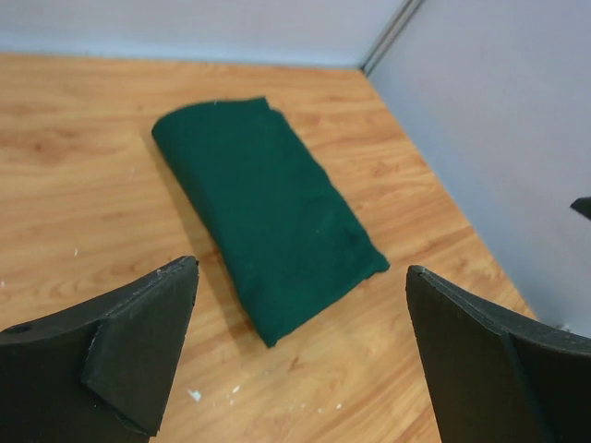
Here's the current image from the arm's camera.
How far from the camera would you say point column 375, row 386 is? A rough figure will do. About 45 centimeters.
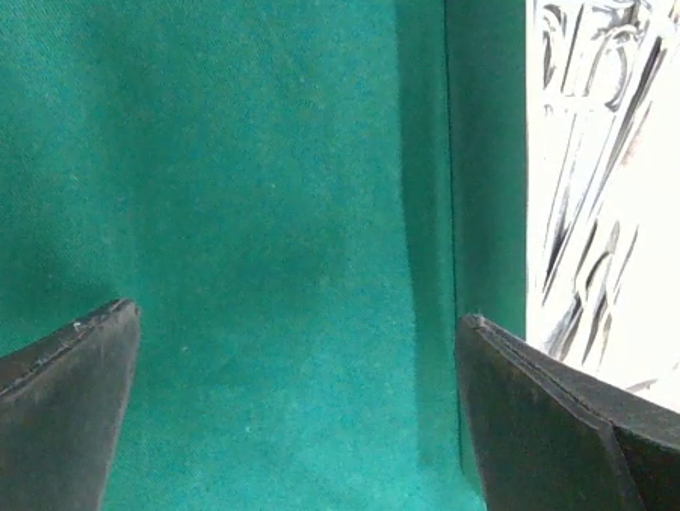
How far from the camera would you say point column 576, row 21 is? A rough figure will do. About 19 centimeters.
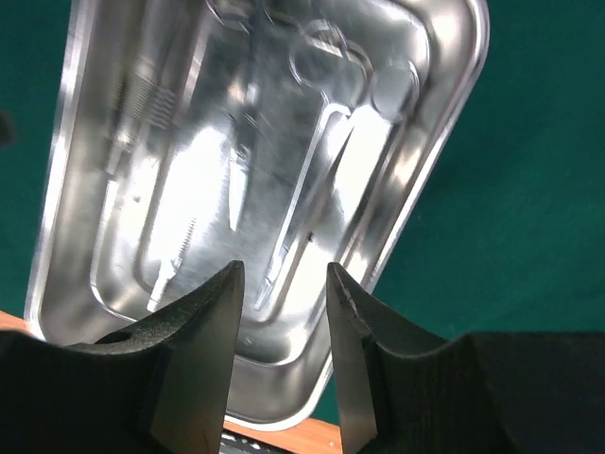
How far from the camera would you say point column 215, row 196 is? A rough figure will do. About 21 centimeters.
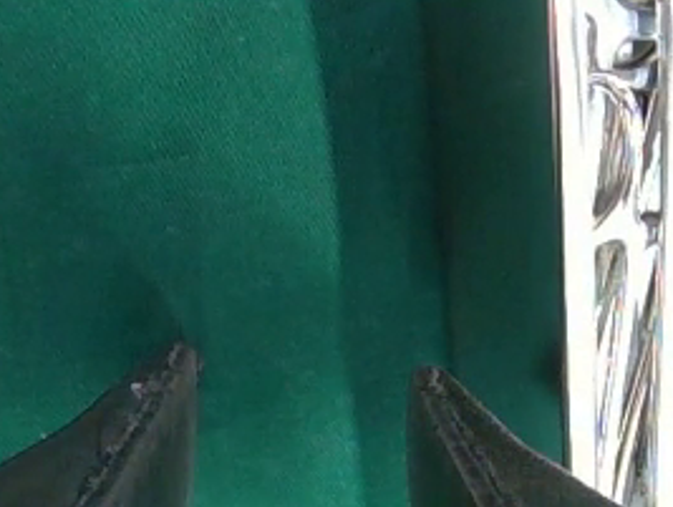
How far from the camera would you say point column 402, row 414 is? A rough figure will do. About 17 centimeters.
